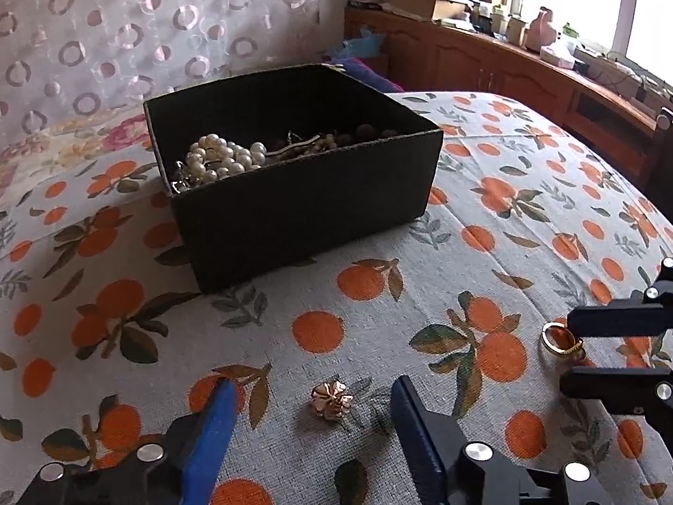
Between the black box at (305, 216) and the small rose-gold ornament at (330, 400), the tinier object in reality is the small rose-gold ornament.
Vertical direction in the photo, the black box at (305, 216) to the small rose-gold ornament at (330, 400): down.
